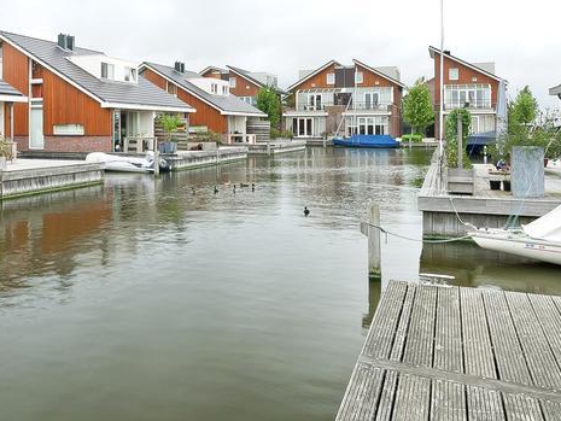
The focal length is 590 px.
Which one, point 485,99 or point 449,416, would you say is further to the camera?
point 485,99

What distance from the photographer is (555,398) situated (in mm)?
4511

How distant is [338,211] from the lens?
17.0m

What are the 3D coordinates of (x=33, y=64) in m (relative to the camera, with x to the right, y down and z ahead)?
(-12.59, -7.44, 28.06)

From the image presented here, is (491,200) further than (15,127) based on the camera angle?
No

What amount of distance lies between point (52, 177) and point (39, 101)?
37.9ft

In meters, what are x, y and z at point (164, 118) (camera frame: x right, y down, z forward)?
(-6.66, -5.28, 33.24)

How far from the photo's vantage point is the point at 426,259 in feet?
37.5

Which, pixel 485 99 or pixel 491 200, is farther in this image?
pixel 485 99

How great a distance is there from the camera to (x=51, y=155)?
2752 centimetres

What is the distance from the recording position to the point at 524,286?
388 inches

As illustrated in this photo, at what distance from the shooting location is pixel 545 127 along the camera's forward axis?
14.3 metres

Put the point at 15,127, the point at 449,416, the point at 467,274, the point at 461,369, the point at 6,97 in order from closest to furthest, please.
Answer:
the point at 449,416 → the point at 461,369 → the point at 467,274 → the point at 6,97 → the point at 15,127

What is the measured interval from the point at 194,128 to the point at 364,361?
33216mm

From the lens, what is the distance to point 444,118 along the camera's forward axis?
33.3 meters

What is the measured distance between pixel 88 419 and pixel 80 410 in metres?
0.16

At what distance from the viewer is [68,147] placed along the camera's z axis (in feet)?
92.0

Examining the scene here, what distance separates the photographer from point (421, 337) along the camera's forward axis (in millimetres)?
5637

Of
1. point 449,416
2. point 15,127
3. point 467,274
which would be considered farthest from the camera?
point 15,127

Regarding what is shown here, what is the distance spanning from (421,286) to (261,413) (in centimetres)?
303

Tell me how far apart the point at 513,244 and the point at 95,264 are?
662 cm

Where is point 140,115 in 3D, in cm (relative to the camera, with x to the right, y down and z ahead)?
(-823, -561, 3379)

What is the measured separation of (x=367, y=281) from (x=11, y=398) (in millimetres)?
5759
